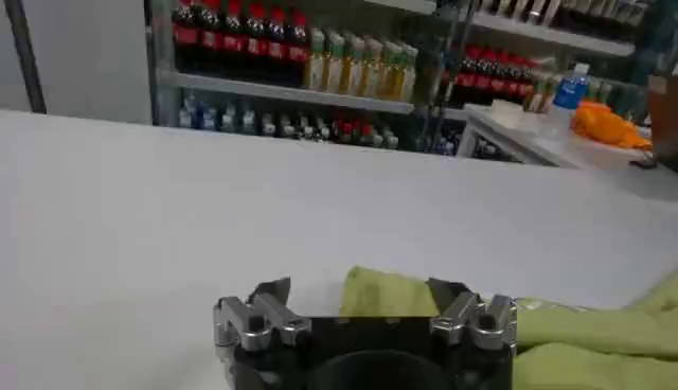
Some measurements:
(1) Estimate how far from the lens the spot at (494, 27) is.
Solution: I'd say 1.33 meters.
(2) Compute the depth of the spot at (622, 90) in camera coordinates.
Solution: Roughly 1.61 meters from the viewpoint.
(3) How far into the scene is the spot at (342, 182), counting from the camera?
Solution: Estimated at 0.50 meters.
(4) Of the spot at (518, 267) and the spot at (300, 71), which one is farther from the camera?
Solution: The spot at (300, 71) is further.
